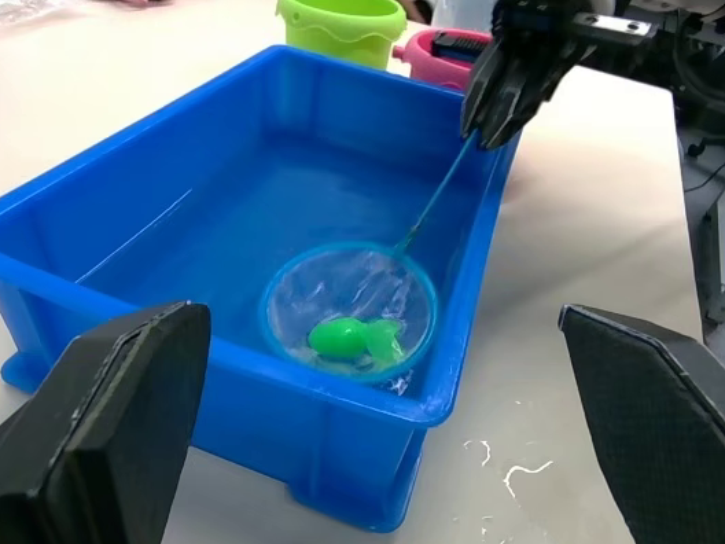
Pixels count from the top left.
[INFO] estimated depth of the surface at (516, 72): 26 centimeters.
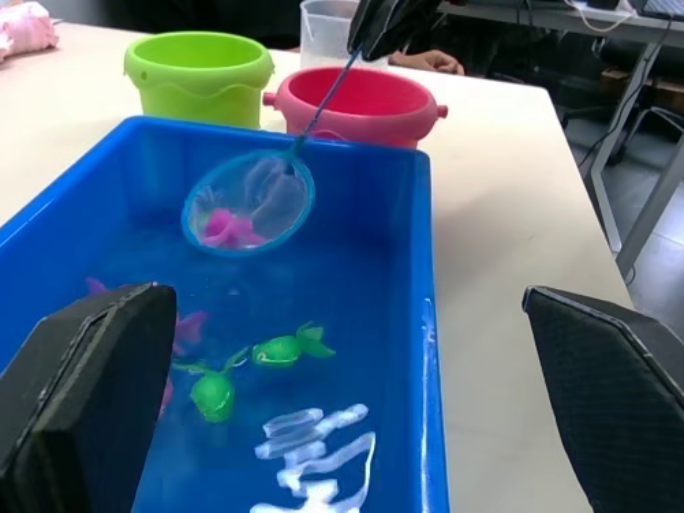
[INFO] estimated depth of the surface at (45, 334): 7 centimeters.
